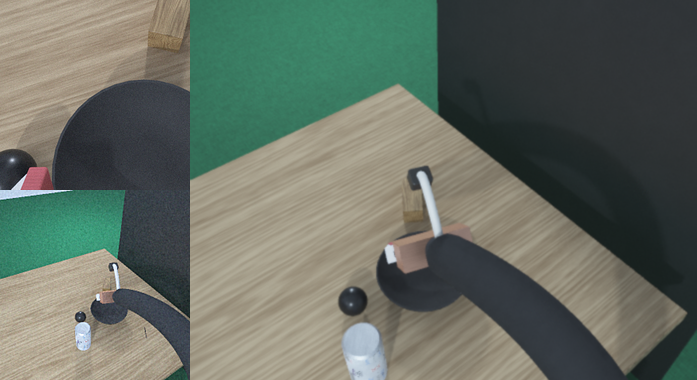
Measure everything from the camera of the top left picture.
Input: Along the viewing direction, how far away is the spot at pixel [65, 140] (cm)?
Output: Seen from the camera, the spot at pixel [65, 140] lies at a depth of 26 cm.
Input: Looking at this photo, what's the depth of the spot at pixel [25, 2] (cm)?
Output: From the lens, the spot at pixel [25, 2] is about 39 cm away.
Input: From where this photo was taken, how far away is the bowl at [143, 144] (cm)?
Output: Along the camera's viewing axis, the bowl at [143, 144] is 28 cm out.
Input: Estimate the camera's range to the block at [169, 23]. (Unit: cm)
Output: In camera coordinates, the block at [169, 23] has a depth of 29 cm.
